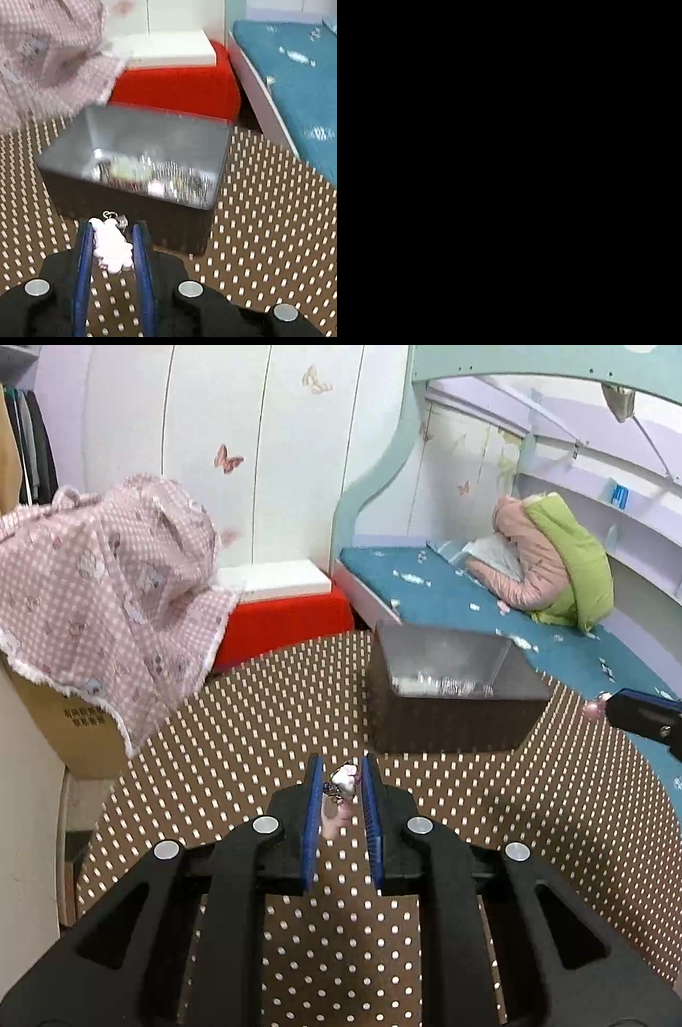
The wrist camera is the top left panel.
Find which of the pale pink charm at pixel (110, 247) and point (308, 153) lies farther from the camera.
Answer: Point (308, 153)
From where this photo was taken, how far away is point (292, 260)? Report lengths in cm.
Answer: 24.6 cm
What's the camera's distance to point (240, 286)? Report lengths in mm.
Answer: 232 mm
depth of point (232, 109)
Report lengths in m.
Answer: 1.350 m
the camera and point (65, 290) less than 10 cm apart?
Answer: Yes
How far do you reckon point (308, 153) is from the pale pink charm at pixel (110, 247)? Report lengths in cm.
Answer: 75.3 cm
